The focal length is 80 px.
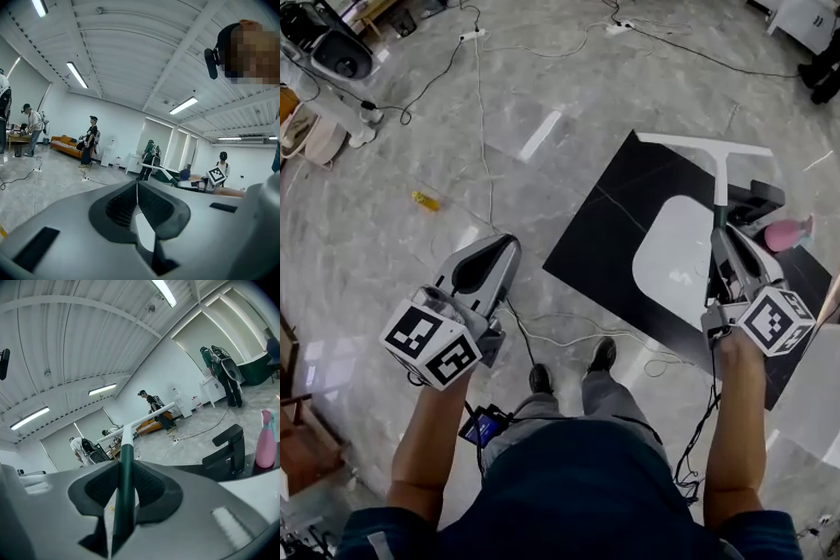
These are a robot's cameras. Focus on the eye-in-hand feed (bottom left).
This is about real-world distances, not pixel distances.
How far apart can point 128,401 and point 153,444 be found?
2681 mm

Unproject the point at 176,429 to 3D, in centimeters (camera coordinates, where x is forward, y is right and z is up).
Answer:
(257.2, 115.8, -29.9)

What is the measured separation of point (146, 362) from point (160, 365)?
0.599 metres

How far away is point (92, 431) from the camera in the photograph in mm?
3522

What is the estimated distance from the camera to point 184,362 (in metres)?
2.337

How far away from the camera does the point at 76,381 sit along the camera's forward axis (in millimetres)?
1756

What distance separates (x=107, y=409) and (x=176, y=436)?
357.1cm

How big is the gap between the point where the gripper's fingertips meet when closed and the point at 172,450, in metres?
1.947

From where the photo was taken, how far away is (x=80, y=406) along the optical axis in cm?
313.5

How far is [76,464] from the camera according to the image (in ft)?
8.562

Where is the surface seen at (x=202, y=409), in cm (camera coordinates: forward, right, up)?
(247.4, 208.3, 34.5)

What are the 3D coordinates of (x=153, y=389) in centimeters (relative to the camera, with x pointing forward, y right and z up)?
(336.7, 57.9, 126.1)

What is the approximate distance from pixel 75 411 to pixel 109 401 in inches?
76.62

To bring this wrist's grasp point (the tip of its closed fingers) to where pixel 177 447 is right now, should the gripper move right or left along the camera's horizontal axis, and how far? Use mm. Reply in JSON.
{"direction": "right", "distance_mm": 869}

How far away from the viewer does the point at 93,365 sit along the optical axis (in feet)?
5.701

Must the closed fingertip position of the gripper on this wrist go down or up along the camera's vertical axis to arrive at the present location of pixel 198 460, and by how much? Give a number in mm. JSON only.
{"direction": "down", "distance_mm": 559}

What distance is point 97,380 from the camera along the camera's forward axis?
7.303 feet

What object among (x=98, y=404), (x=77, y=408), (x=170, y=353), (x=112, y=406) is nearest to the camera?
(x=170, y=353)

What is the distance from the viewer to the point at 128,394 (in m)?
4.158

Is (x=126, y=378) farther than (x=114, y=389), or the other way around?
(x=114, y=389)

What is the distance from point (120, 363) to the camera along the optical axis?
2512 millimetres

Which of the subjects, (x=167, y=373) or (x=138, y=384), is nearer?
(x=167, y=373)

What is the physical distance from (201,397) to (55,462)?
6.016 m

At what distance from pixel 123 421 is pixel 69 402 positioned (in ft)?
9.636

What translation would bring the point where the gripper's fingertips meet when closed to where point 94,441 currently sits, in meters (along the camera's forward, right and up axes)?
(3.369, -2.089, -0.989)

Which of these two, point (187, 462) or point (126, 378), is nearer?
point (187, 462)

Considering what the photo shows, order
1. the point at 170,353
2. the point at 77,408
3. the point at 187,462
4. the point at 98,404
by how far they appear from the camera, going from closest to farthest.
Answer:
the point at 187,462 < the point at 170,353 < the point at 77,408 < the point at 98,404
